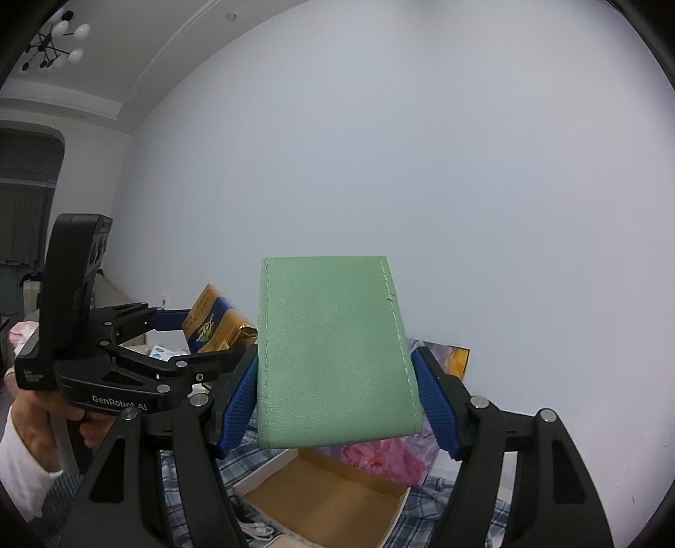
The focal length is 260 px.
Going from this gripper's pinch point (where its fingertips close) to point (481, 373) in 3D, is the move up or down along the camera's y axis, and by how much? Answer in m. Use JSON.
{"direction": "down", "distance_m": 0.135}

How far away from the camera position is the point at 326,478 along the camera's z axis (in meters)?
0.382

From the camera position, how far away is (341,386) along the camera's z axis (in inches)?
4.06

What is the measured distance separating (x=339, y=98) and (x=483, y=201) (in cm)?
47.6

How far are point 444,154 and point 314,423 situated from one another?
0.541 m

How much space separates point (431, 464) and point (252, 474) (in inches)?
12.38

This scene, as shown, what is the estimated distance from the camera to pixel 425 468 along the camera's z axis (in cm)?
36.5

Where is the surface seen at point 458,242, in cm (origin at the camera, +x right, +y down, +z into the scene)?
(22.9, -7.4, 44.5)

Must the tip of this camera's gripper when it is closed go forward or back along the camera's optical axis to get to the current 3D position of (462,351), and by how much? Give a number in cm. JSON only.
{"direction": "forward", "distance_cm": 28.0}

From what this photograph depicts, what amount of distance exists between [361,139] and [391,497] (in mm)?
759

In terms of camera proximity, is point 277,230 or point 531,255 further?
point 277,230

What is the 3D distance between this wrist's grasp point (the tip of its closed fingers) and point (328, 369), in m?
0.023

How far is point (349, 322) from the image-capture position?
118mm

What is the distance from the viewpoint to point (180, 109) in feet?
3.641

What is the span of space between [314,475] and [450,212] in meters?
0.565

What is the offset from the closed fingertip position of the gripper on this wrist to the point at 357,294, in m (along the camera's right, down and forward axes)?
(0.009, -0.030, -0.003)

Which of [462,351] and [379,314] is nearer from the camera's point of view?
[379,314]

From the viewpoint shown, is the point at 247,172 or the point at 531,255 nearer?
the point at 531,255

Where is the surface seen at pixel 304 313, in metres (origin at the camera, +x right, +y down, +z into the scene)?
(-0.015, 0.015, 0.119)

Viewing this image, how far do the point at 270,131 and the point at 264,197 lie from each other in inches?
9.25

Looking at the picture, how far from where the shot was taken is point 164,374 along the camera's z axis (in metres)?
0.102

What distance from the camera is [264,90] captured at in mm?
743

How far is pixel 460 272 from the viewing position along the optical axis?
1.446 ft

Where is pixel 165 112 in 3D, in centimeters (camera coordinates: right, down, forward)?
(-122.6, -121.1, 125.9)

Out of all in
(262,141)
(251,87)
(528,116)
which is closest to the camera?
(528,116)

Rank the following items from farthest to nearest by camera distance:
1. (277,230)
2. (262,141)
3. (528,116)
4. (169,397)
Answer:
(262,141)
(277,230)
(528,116)
(169,397)

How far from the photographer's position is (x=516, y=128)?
1.251 ft
